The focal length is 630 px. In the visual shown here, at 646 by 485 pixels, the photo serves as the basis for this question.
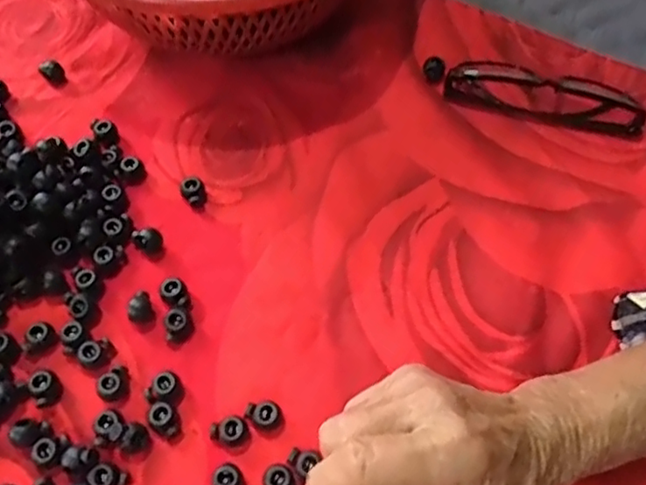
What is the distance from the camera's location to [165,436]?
32.5cm

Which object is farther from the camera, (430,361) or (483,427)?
(430,361)

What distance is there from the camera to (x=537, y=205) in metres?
0.397

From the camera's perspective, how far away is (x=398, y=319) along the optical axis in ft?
1.184

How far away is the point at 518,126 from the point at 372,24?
0.444ft

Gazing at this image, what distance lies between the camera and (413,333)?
0.356m

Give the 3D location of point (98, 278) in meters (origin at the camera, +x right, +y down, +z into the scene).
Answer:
(-0.131, 0.021, 0.366)

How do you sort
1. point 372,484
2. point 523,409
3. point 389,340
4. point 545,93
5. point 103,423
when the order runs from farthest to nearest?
point 545,93 > point 389,340 > point 103,423 > point 523,409 > point 372,484

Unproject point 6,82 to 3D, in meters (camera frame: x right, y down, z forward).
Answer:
(-0.227, -0.114, 0.450)

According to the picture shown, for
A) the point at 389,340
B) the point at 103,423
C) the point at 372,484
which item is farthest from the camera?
the point at 389,340

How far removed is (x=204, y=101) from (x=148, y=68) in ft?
0.165

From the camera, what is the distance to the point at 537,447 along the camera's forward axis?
0.268m

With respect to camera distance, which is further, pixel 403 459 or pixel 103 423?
pixel 103 423

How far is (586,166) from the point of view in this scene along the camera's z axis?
16.17 inches

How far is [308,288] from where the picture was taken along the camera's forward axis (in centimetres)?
37.1

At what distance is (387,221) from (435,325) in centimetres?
7.6

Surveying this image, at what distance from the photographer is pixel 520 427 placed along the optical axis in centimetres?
26.9

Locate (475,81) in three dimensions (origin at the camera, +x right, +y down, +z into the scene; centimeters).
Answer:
(10.6, -11.2, 43.6)

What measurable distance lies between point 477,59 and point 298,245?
0.202 meters

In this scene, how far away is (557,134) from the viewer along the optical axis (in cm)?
42.4

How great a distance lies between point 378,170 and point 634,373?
0.639 ft

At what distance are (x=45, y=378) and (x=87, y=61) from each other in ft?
0.791
